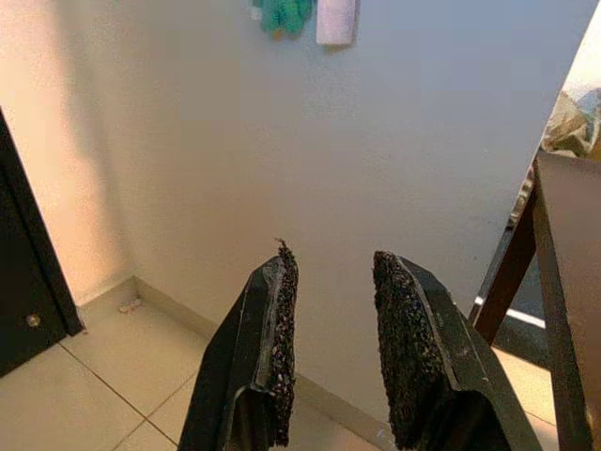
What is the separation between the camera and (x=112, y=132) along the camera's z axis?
2.773 ft

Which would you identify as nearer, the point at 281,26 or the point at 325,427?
the point at 281,26

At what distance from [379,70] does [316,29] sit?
0.102 m

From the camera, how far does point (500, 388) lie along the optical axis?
0.066 metres

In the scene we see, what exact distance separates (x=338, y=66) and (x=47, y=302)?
3.134ft

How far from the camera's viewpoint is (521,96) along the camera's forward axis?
42.1 centimetres

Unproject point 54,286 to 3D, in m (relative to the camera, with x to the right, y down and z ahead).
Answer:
(-0.638, 0.168, 0.983)

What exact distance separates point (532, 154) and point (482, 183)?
0.213 feet

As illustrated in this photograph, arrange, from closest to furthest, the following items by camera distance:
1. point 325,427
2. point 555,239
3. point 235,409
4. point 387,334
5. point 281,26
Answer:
point 235,409 < point 387,334 < point 555,239 < point 281,26 < point 325,427

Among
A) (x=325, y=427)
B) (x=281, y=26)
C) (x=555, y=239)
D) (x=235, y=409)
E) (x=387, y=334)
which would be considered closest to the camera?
(x=235, y=409)

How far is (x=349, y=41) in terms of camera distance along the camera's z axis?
49.3 centimetres

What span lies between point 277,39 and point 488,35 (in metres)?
0.275

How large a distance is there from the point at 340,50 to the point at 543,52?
0.233 metres

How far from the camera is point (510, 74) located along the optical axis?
41.9 cm

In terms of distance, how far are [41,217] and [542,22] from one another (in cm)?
101.6

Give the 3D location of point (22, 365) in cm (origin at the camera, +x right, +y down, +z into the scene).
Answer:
(-74.2, 38.5, 101.1)

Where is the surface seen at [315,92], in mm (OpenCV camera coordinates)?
(20, -184, 544)

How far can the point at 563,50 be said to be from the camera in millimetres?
388

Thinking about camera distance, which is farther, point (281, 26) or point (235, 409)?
point (281, 26)

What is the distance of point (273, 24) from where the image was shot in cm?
52.5

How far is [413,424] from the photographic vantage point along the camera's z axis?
7.5 centimetres

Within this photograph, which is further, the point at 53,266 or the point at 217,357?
the point at 53,266

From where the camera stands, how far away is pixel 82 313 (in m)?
1.075
